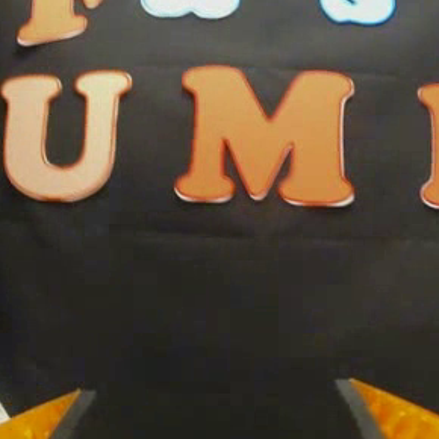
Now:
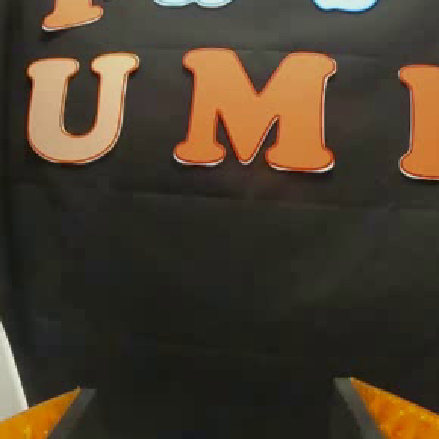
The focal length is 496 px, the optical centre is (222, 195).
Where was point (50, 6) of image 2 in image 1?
[26, 16]
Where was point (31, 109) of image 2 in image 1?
[7, 136]
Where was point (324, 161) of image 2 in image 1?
[343, 194]
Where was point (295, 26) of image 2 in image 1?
[305, 40]
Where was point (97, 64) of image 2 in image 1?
[83, 84]
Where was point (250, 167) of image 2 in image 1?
[262, 202]
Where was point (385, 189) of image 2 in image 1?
[405, 222]
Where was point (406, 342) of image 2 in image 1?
[429, 382]
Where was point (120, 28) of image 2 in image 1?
[107, 41]
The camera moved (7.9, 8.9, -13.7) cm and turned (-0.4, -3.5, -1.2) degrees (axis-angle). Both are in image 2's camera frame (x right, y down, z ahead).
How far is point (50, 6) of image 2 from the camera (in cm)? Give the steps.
In image 1: (26, 16)
Lens distortion: too large to triangulate
Depth ~ 136.7 cm
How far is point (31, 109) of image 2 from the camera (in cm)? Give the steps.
In image 1: (7, 136)
Lens distortion: too large to triangulate
Depth ~ 133.7 cm
